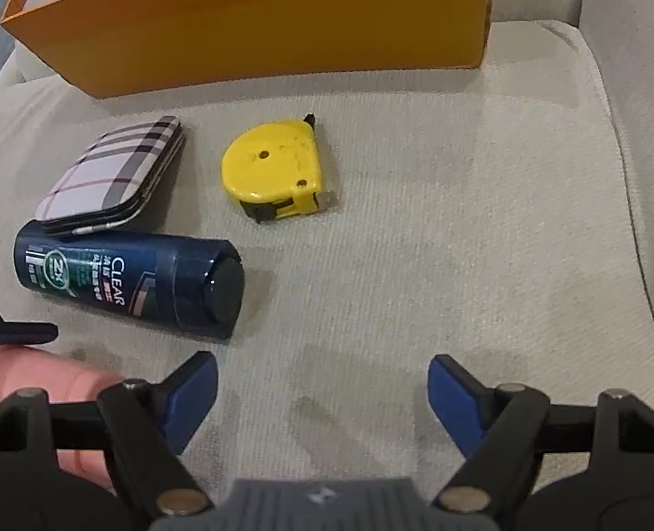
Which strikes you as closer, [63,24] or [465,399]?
[465,399]

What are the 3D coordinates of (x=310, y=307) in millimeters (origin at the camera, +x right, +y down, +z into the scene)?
(-7, 18, 212)

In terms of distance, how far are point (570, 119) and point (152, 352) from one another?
0.256m

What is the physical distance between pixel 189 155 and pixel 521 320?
7.89 inches

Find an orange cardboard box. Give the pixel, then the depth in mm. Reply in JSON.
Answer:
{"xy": [267, 15], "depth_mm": 234}

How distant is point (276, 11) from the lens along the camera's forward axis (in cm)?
23.1

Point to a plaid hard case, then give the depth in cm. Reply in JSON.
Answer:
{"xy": [113, 176], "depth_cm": 20.8}

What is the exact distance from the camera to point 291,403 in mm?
194

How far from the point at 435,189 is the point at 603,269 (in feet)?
0.297

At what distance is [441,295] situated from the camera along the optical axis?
0.204m

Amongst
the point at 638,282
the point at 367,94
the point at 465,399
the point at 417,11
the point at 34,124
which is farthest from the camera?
the point at 34,124

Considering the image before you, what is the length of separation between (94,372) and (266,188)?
112 mm

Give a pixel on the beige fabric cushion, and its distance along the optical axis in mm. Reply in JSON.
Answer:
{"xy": [461, 253], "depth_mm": 211}

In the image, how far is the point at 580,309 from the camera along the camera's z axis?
191 millimetres

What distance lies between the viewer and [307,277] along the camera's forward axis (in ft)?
0.716

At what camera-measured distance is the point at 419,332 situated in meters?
0.198

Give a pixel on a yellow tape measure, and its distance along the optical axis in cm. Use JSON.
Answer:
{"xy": [277, 163], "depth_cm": 22.4}

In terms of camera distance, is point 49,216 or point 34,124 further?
point 34,124

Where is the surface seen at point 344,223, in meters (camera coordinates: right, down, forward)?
(0.008, -0.020, 0.227)

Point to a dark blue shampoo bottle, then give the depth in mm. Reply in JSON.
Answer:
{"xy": [126, 282], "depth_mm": 194}

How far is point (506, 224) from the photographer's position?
0.701ft

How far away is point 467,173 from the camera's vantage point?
0.230 metres
